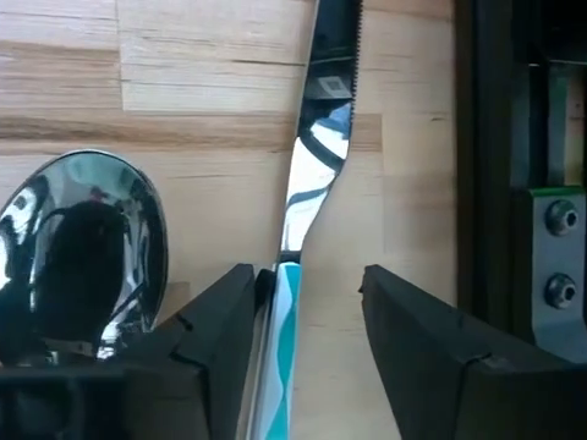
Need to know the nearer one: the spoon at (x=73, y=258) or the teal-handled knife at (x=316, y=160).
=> The spoon
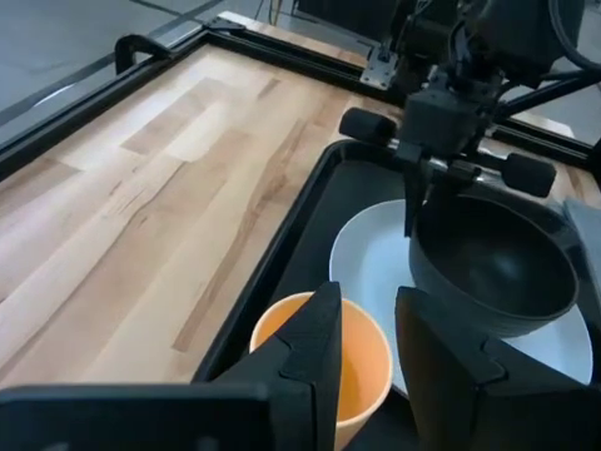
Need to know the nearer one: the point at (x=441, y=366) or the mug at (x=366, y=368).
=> The point at (x=441, y=366)
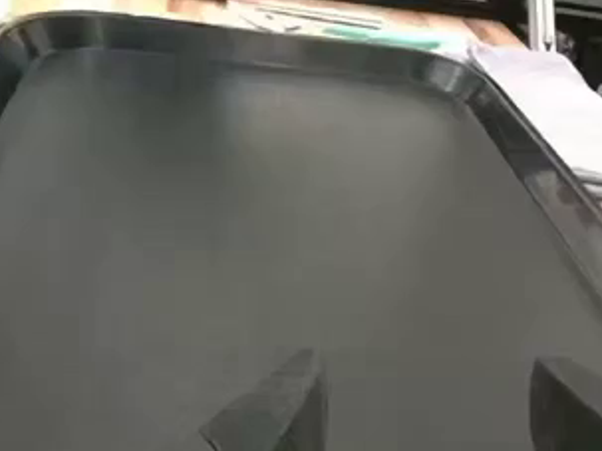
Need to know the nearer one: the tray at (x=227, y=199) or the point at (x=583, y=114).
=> The tray at (x=227, y=199)
